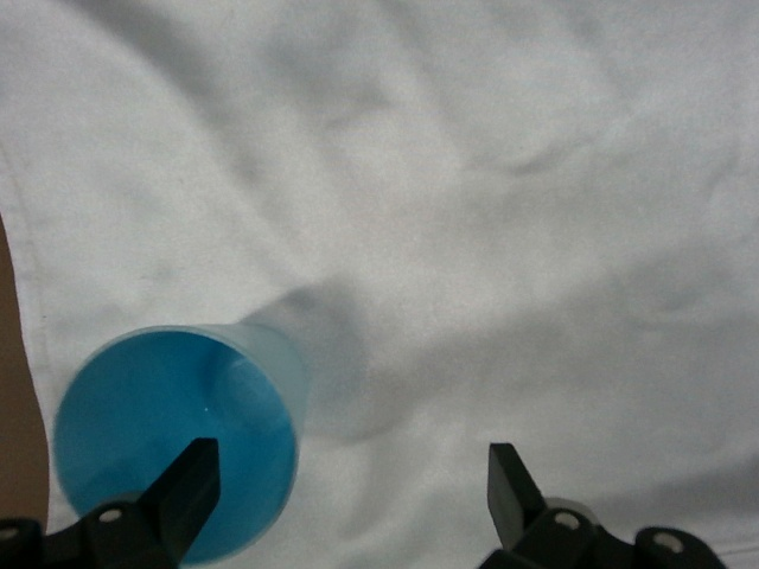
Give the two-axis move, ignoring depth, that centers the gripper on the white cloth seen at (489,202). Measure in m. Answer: Right 0.060 m, then up 0.099 m
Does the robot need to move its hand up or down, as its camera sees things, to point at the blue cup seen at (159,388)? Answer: Up
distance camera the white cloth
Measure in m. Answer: 0.217 m
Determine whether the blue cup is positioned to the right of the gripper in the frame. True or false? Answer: False
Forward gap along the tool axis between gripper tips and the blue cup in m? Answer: 0.023 m
